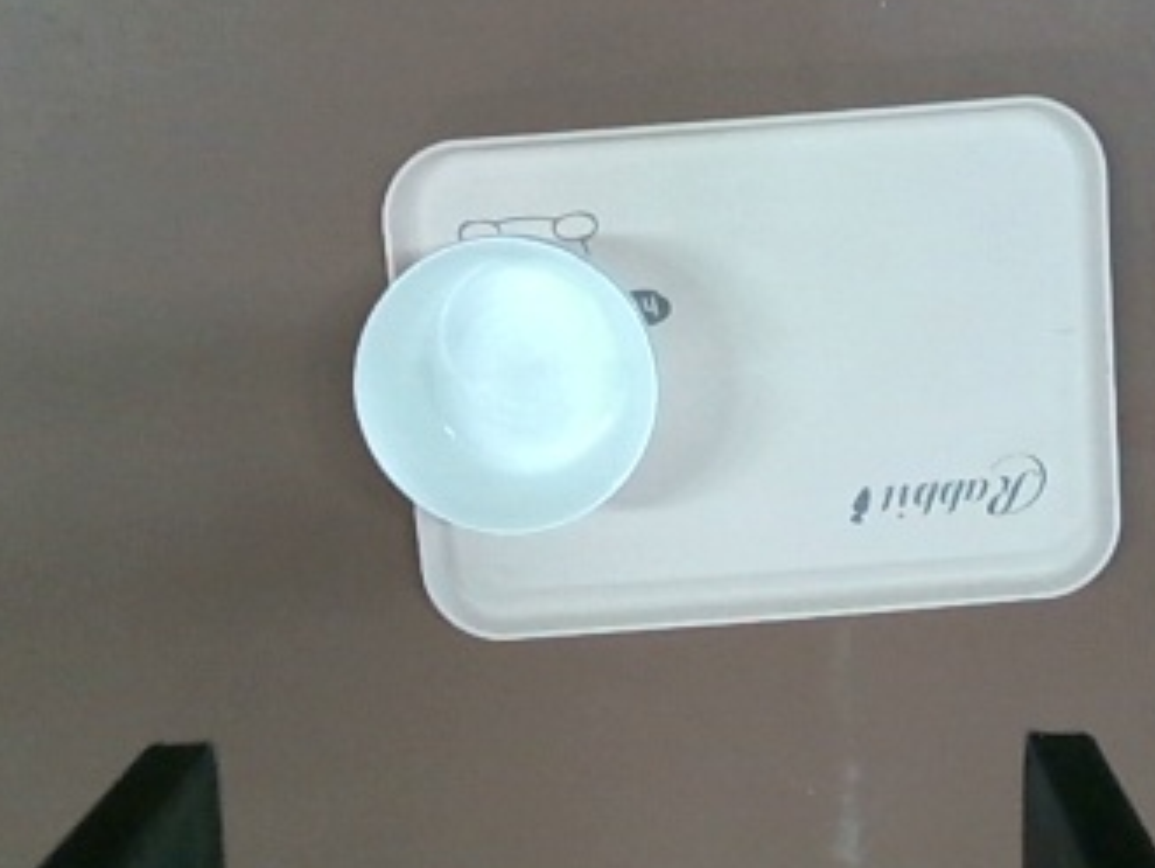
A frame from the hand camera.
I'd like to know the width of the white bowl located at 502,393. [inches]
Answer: 4.7 inches
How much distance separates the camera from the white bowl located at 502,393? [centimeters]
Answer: 57.4 centimeters
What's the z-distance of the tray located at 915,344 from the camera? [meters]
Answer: 0.586 meters
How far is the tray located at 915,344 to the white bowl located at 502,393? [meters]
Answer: 0.178 meters
